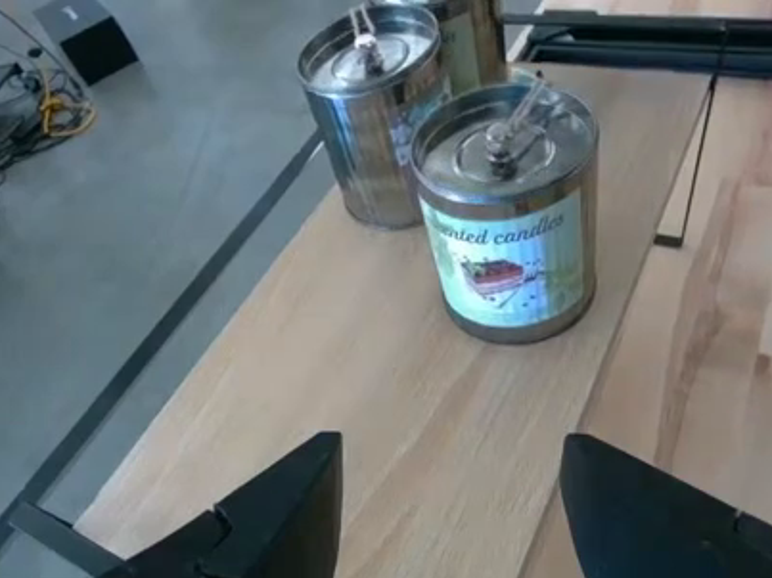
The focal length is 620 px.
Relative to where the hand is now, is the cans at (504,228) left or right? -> Right.
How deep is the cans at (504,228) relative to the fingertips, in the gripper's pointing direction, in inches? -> Around 6.1 in.
